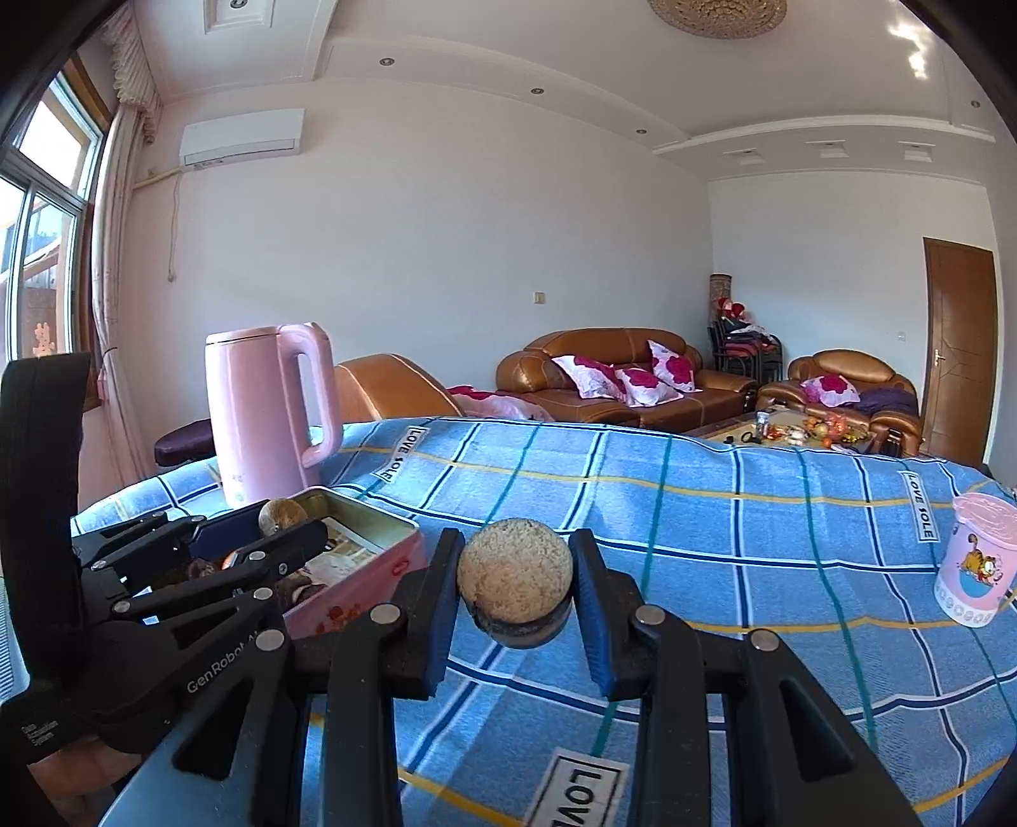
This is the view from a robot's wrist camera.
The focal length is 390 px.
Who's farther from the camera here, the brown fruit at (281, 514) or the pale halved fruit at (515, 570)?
The brown fruit.
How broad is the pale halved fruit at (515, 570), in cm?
3.0 cm.
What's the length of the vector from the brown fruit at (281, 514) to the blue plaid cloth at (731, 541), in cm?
33.2 cm.
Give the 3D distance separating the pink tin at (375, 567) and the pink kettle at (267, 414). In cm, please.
26.8 cm.
